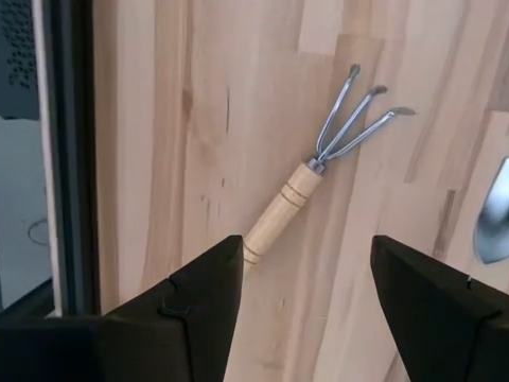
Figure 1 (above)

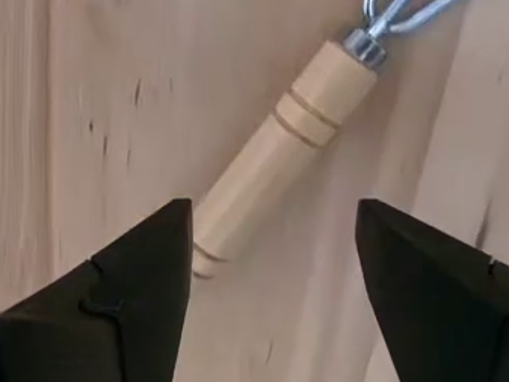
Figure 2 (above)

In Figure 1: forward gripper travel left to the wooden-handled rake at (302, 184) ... 10.5 centimetres.
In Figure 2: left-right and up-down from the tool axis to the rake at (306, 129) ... Right by 0.9 centimetres / up by 1.5 centimetres.
